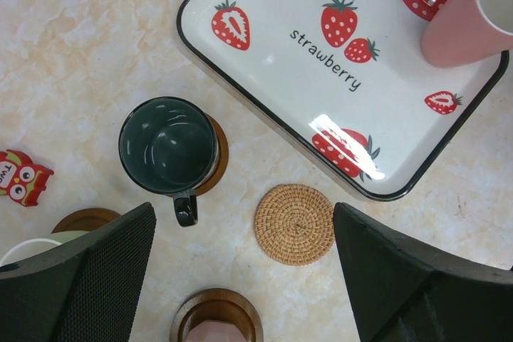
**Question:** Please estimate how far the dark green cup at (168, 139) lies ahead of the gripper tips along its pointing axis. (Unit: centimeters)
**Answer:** 18.2 centimeters along the approach axis.

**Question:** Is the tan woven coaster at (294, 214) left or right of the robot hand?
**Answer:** Right, no doubt.

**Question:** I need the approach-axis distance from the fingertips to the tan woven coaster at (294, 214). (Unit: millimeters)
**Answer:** 119 millimeters forward.

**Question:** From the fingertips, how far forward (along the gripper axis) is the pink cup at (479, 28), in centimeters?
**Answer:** It's 21.2 centimeters.

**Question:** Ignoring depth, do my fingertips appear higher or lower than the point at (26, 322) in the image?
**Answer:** The fingertips are higher in the image.

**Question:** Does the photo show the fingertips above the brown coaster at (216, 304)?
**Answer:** Yes.

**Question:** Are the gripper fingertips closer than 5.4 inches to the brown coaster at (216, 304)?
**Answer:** no

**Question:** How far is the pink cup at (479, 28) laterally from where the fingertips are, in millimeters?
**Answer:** Estimate: 226 millimeters right.

